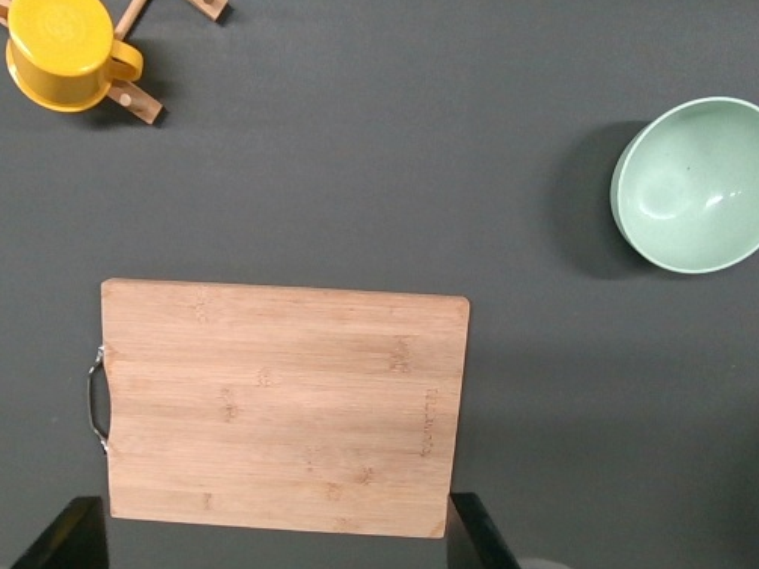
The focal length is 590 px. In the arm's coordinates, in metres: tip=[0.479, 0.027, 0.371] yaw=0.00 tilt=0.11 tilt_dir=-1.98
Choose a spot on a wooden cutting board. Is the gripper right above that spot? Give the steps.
Wooden cutting board: at (272, 406)
Spot straight below the gripper: (322, 302)
Offset right in the image ≈ -0.048 m
Offset up in the image ≈ -0.098 m
Image right, in the arm's axes = (cos(yaw), sin(yaw)) = (cos(0.00), sin(0.00)) = (1.000, 0.000)
Image up, in the arm's axes = (-sin(yaw), cos(yaw)) = (0.000, 1.000)
Move = offset right × image right + offset up × image up = -0.048 × (1.000, 0.000) + (-0.098) × (0.000, 1.000) = (-0.048, -0.098) m
Goal = tip + move = (0.479, 0.027) + (-0.048, -0.098) = (0.431, -0.071) m
Length of the move = √((-0.048)² + (-0.098)²) = 0.109 m
Lined up (within 0.02 m)? 0.109 ≥ 0.02, so no
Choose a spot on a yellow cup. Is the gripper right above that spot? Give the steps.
Yellow cup: at (64, 55)
Spot straight below the gripper: (322, 302)
Offset right in the image ≈ -0.169 m
Offset up in the image ≈ 0.191 m
Image right, in the arm's axes = (cos(yaw), sin(yaw)) = (cos(0.00), sin(0.00)) = (1.000, 0.000)
Image up, in the arm's axes = (-sin(yaw), cos(yaw)) = (0.000, 1.000)
Move = offset right × image right + offset up × image up = -0.169 × (1.000, 0.000) + 0.191 × (0.000, 1.000) = (-0.169, 0.191) m
Goal = tip + move = (0.479, 0.027) + (-0.169, 0.191) = (0.310, 0.218) m
Length of the move = √((-0.169)² + 0.191²) = 0.255 m
Lined up (within 0.02 m)? 0.255 ≥ 0.02, so no
